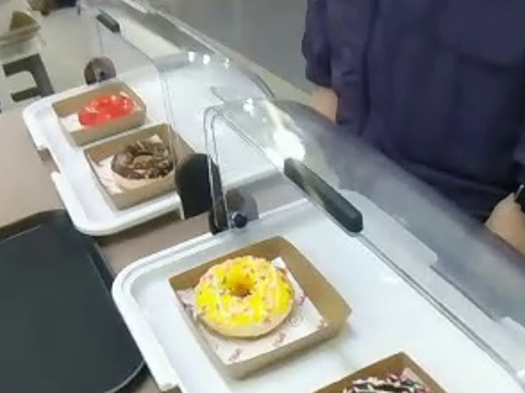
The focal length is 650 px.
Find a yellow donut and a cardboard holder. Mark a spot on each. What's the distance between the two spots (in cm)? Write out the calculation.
Yellow donut: pixel (245, 293), depth: about 59.9 cm
Cardboard holder: pixel (316, 288), depth: about 59.9 cm
Gap across the image: about 6.6 cm
Depth gap = 59.9 - 59.9 = 0.0 cm
Distance = sqrt(gap across the image^2 + depth gap^2) = sqrt(6.6^2 + 0.0^2) = 6.6 cm
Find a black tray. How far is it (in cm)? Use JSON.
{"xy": [16, 345], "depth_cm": 62.8}
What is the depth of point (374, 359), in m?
0.542
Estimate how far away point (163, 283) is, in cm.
65.0
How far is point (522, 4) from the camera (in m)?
0.537
